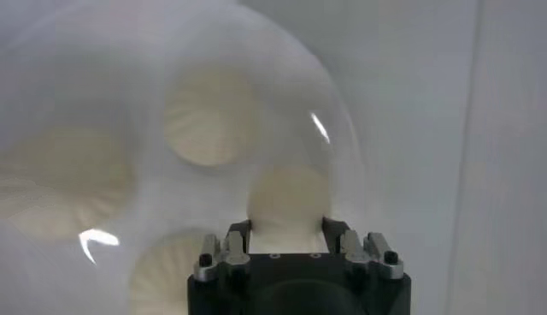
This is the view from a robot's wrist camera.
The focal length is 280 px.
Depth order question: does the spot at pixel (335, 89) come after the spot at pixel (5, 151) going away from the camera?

Yep.

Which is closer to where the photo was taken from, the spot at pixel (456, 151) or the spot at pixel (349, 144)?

The spot at pixel (349, 144).

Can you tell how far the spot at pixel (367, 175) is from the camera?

Roughly 30.7 centimetres.

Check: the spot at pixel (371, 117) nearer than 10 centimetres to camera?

Nope.

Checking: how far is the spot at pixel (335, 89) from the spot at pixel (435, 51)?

Roughly 16.1 centimetres.

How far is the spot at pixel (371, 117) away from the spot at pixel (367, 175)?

Roughly 6.3 centimetres.

